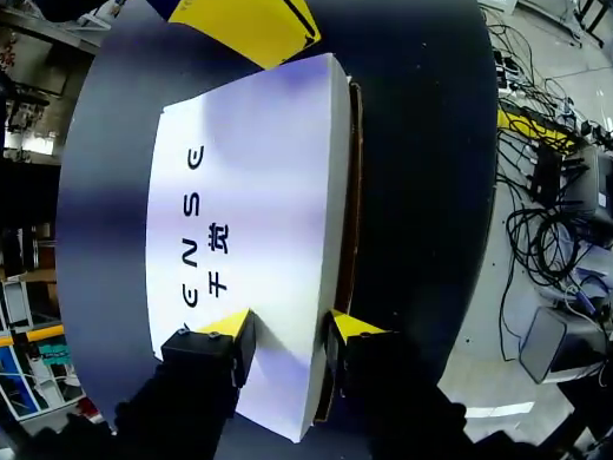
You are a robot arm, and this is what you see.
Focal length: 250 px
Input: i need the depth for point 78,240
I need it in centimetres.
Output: 27.6 cm.
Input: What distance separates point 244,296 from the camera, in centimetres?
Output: 10.7 cm.
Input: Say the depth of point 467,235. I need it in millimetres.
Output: 127 mm.
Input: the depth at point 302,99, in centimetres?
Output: 9.1 cm.
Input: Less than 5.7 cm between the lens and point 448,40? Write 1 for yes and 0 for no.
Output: 0
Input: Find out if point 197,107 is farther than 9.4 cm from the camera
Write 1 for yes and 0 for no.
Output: 1
